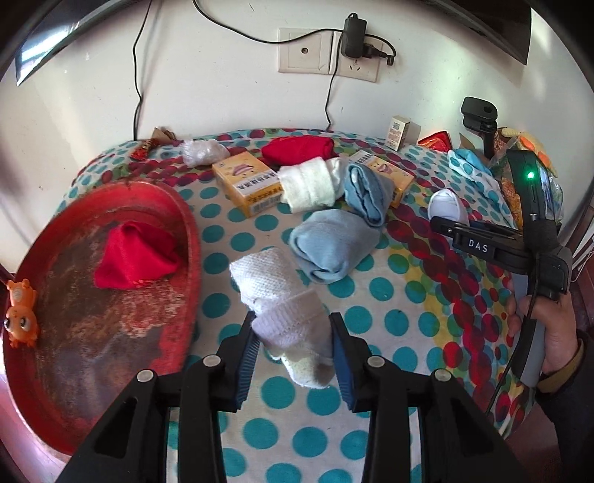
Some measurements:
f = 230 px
Input: What's the range from the camera to the white sock roll?
Output: The camera is 9.7 centimetres from the white sock roll.
Input: From this photo, how wide is the white sock roll?
Output: 3.4 centimetres or so.
Input: At what distance from the camera does the red cloth seen at (136, 256) appear?
Output: The red cloth seen at (136, 256) sits about 15.3 centimetres away.
